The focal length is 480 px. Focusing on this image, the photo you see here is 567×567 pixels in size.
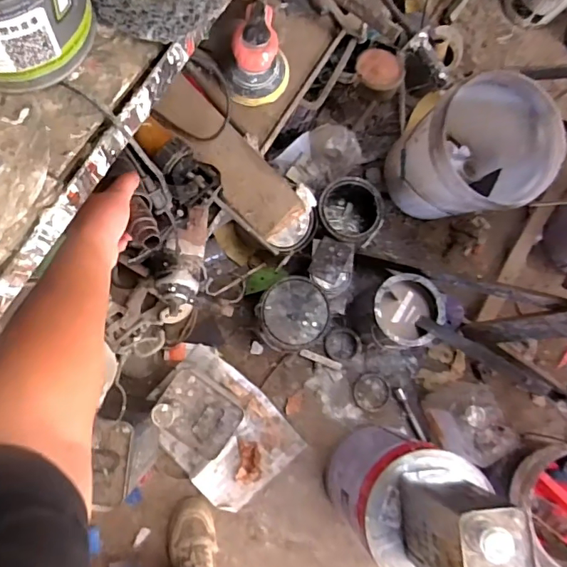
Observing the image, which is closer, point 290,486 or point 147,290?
point 147,290

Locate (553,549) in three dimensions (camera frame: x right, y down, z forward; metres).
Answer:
(0.583, 0.577, 1.101)

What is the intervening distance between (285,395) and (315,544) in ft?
1.25

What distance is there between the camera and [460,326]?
1.32 m

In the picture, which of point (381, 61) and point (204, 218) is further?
point (381, 61)

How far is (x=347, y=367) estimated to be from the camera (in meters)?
1.30

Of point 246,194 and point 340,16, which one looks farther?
point 340,16

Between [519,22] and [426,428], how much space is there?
1.20 meters

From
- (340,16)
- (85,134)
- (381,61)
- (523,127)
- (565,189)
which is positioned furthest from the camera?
(565,189)

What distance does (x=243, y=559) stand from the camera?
3.968 ft

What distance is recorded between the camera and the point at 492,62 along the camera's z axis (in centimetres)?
144.6

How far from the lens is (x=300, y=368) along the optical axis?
1.27m

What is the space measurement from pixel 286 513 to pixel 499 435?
1.816ft

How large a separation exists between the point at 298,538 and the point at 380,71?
48.34 inches

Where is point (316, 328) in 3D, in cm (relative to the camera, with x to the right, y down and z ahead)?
(7.2, 10.2, 109.7)

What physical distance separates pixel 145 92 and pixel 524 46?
1.50 meters

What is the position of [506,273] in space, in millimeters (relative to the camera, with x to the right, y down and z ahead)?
(608, -27, 1380)

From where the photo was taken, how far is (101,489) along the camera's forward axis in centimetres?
91.9

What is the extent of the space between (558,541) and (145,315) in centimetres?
102.4

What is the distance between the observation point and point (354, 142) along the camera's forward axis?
1250 mm

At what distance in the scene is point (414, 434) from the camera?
1.29 meters

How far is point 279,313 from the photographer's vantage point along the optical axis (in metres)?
1.09

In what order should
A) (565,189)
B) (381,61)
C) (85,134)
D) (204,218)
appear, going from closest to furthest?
(85,134), (204,218), (381,61), (565,189)
